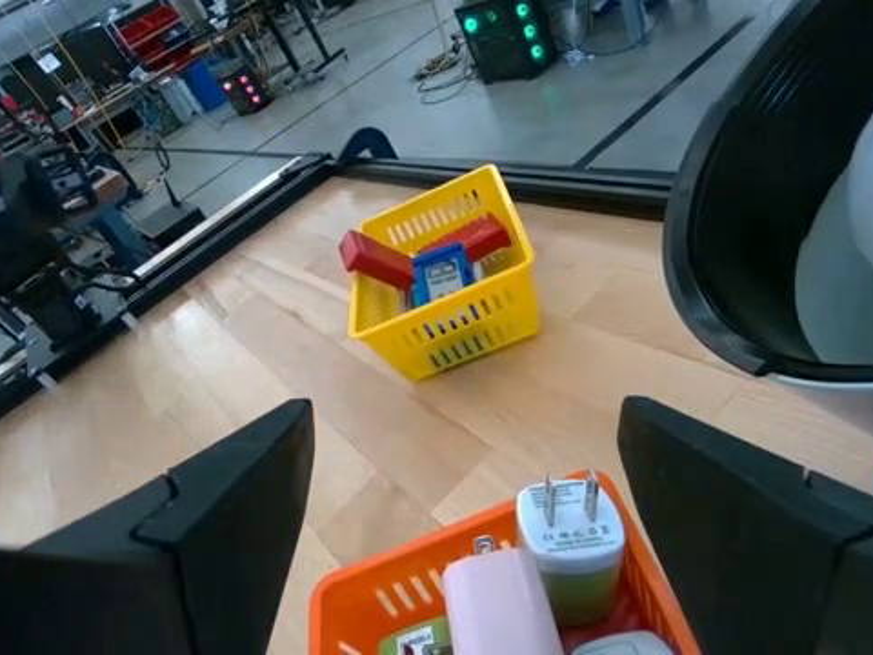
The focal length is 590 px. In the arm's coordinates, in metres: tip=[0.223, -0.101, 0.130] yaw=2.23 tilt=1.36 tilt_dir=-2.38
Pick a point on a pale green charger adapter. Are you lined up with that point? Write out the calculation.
Pale green charger adapter: at (571, 530)
Where the gripper would land if lowered vertically: below the picture
Error right in the picture ≈ 0.001 m
Error up in the picture ≈ 0.029 m
Picture right, in the arm's axes = (cos(yaw), sin(yaw)) = (cos(2.23), sin(2.23)) = (-0.612, 0.790)
Picture up, in the arm's axes = (-sin(yaw), cos(yaw)) = (-0.790, -0.612)
Move = error right × picture right + error up × picture up = 0.001 × (-0.612, 0.790) + 0.029 × (-0.790, -0.612) = (-0.024, -0.017) m
Target = tip + move = (0.223, -0.101) + (-0.024, -0.017) = (0.199, -0.118) m
Distance to move = √((-0.024)² + (-0.017)²) = 0.029 m
Lined up (within 0.02 m)? 0.029 ≥ 0.02, so no
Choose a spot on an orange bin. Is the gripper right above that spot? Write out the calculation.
Orange bin: at (377, 597)
Where the gripper would land if lowered vertically: below the picture
Error right in the picture ≈ -0.076 m
Error up in the picture ≈ 0.040 m
Picture right, in the arm's axes = (cos(yaw), sin(yaw)) = (cos(2.23), sin(2.23)) = (-0.612, 0.790)
Picture up, in the arm's axes = (-sin(yaw), cos(yaw)) = (-0.790, -0.612)
Move = error right × picture right + error up × picture up = -0.076 × (-0.612, 0.790) + 0.040 × (-0.790, -0.612) = (0.015, -0.085) m
Target = tip + move = (0.223, -0.101) + (0.015, -0.085) = (0.238, -0.186) m
Distance to move = √(0.015² + (-0.085)²) = 0.086 m
Lined up (within 0.02 m)? 0.086 ≥ 0.02, so no
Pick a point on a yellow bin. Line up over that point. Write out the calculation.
Yellow bin: at (433, 337)
Where the gripper would land if lowered vertically: below the picture
Error right in the picture ≈ -0.054 m
Error up in the picture ≈ 0.199 m
Picture right, in the arm's axes = (cos(yaw), sin(yaw)) = (cos(2.23), sin(2.23)) = (-0.612, 0.790)
Picture up, in the arm's axes = (-sin(yaw), cos(yaw)) = (-0.790, -0.612)
Move = error right × picture right + error up × picture up = -0.054 × (-0.612, 0.790) + 0.199 × (-0.790, -0.612) = (-0.124, -0.164) m
Target = tip + move = (0.223, -0.101) + (-0.124, -0.164) = (0.099, -0.265) m
Distance to move = √((-0.124)² + (-0.164)²) = 0.206 m
Already lined up (within 0.02 m)? 0.206 ≥ 0.02, so no
